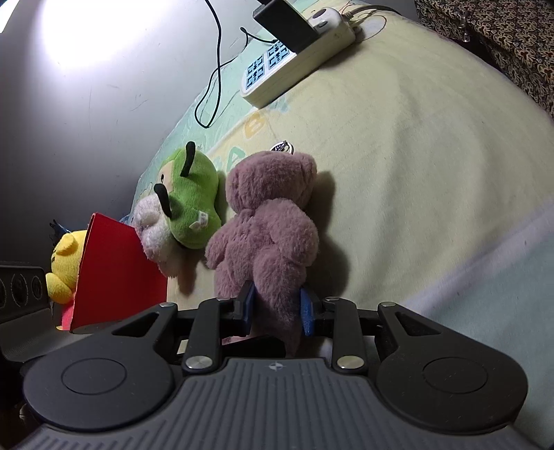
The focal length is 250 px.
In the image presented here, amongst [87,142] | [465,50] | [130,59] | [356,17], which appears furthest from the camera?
[87,142]

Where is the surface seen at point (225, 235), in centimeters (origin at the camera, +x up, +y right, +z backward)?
(-0.7, -3.1, -15.8)

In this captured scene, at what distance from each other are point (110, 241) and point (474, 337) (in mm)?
379

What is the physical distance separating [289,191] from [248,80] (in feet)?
0.761

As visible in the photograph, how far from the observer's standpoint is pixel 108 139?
0.621m

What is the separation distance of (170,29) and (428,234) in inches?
24.90

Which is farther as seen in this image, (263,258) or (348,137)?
(348,137)

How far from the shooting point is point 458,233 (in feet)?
0.373

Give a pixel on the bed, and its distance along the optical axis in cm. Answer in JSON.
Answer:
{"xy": [433, 173], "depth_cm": 13.4}

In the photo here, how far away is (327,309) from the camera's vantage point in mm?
96

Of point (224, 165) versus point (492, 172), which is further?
point (224, 165)

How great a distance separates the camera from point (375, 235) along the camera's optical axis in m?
0.151

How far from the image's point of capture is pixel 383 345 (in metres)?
0.073

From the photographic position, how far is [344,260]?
6.33 inches

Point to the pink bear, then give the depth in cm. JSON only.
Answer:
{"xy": [266, 221], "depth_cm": 14.4}

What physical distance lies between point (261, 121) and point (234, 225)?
194 mm

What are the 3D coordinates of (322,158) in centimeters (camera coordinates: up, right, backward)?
(5.5, 3.8, -20.7)

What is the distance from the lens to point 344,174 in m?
0.184

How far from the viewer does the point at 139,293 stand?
0.976ft
